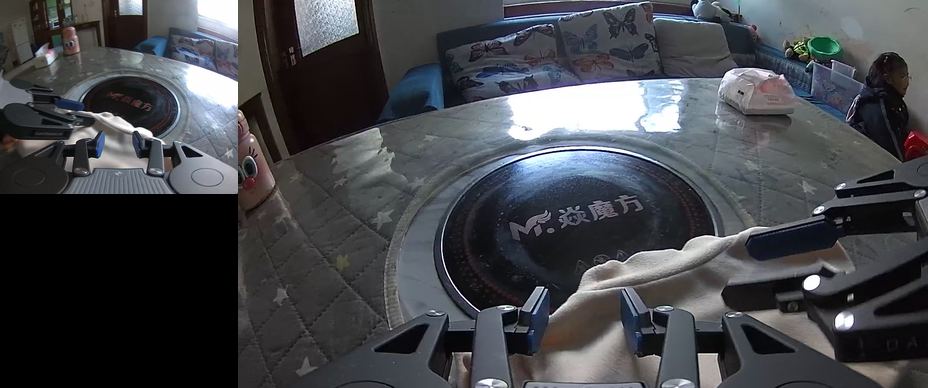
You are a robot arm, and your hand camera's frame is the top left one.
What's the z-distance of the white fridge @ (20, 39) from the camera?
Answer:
2.66 m
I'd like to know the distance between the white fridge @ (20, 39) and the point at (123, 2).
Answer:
3.13 m
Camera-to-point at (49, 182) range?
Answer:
0.04 m
